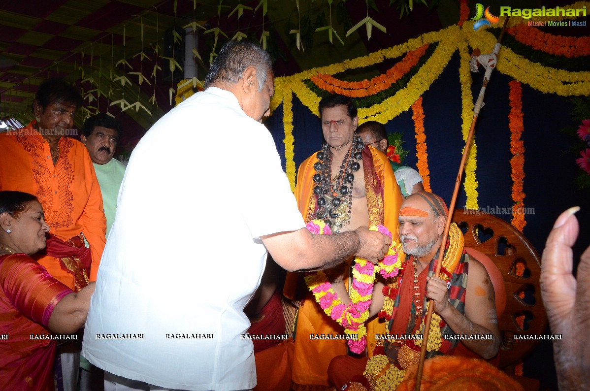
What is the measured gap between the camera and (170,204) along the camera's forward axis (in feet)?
4.40

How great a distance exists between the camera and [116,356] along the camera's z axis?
53.9 inches

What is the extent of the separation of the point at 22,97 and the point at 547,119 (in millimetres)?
9939

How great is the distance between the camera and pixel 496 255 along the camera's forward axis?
9.60 ft

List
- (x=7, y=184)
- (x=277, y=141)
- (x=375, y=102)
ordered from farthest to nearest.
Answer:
1. (x=277, y=141)
2. (x=375, y=102)
3. (x=7, y=184)

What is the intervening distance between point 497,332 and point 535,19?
2.63 meters

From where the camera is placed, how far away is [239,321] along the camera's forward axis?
1.39 metres

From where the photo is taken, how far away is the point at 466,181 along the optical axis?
3928 mm

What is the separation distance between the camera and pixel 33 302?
204 centimetres

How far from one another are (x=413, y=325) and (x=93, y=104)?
8.01 metres

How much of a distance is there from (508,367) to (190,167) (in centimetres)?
257

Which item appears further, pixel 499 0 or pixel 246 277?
pixel 499 0

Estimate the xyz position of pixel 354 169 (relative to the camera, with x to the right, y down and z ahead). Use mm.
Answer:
(504, -222, 3492)

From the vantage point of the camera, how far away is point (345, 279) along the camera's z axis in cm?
318

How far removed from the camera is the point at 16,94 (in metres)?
9.06

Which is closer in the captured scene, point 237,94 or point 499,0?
point 237,94

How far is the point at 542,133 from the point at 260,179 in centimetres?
318

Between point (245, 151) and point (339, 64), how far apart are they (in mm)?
3791

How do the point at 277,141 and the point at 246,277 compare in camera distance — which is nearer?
the point at 246,277

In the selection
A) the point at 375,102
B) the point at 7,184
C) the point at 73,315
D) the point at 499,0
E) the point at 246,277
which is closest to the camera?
the point at 246,277

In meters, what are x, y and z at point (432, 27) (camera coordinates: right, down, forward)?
(1.39, -1.70, 4.19)

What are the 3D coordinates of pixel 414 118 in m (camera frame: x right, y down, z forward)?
(1.26, -0.81, 4.37)

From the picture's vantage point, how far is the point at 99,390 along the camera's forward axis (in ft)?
11.8
